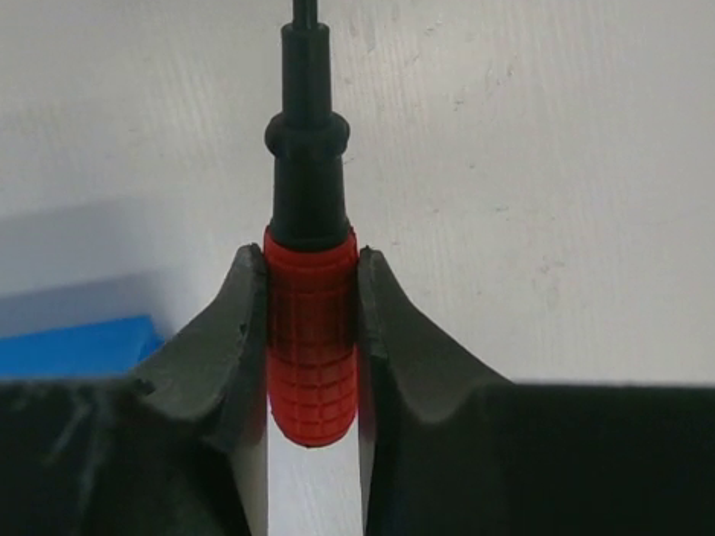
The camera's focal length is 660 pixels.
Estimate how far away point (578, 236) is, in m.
0.374
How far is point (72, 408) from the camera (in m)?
0.034
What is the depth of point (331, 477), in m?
0.403
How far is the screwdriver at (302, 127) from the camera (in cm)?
12.2
